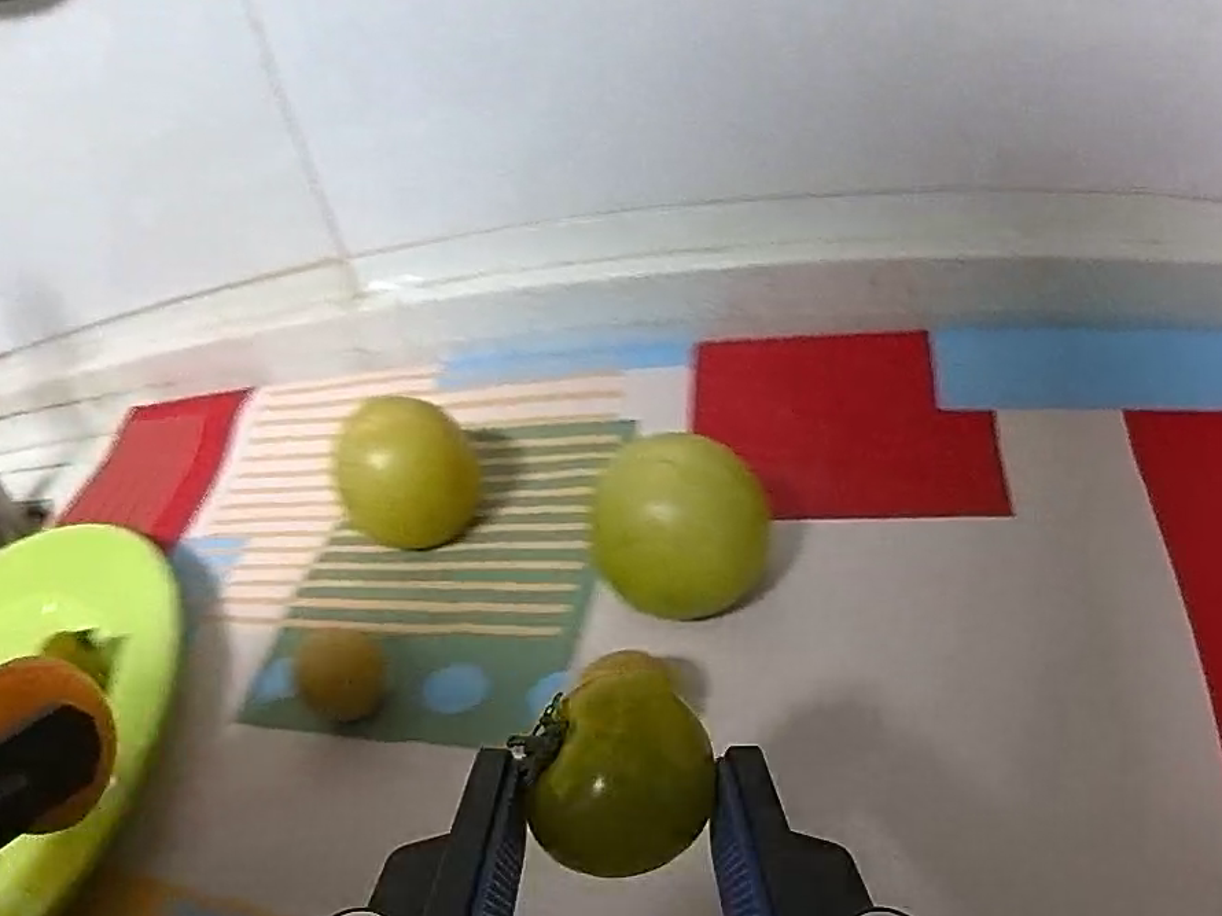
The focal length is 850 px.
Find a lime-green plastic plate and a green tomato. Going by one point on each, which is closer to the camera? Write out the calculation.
Lime-green plastic plate: at (89, 574), depth ≈ 28.7 cm
Green tomato: at (676, 519), depth ≈ 21.0 cm
Comparison: 21.0 < 28.7
Closer: green tomato
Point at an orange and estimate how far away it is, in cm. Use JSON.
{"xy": [28, 687], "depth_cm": 14.6}
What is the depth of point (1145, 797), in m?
0.16
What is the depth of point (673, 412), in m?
0.29
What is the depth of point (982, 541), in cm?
22.8
